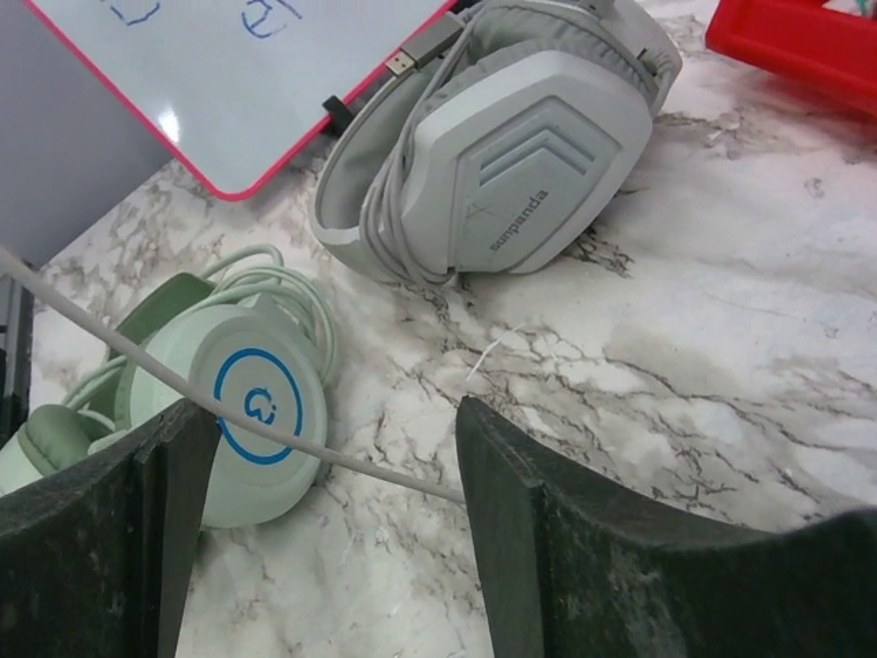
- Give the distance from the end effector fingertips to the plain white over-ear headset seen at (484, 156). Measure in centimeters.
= 15.0
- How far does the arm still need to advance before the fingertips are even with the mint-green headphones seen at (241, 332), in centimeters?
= 8.9
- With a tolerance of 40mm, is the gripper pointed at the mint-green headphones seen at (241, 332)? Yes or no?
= no
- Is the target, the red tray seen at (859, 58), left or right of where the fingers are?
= right
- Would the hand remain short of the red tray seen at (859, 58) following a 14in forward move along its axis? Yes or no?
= no
